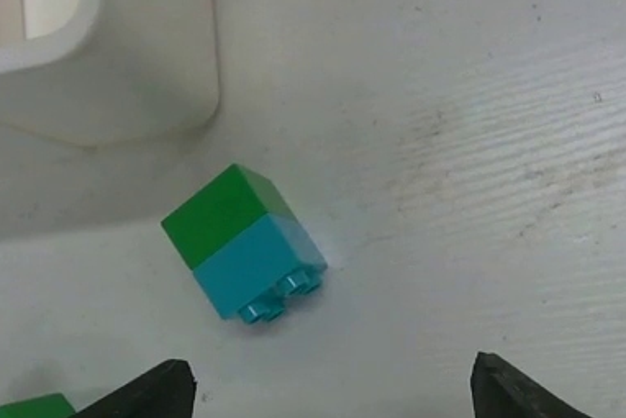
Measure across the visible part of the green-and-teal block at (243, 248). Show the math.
Real size ≈ 3.8 cm
Opposite edges: (196, 281), (292, 214)
Size in the image = √((292 − 196)² + (281 − 214)²) = 117 px
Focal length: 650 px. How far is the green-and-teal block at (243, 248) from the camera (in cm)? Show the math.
Depth = focal length × real size ÷ size in the image = 650 × 3.8 ÷ 117 = 21.1 cm
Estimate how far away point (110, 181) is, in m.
0.245
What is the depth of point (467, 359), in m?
0.215
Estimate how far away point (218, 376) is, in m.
0.235
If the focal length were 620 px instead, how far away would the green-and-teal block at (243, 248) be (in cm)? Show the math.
Depth = focal length × real size ÷ size in the image = 620 × 3.8 ÷ 117 = 20.1 cm
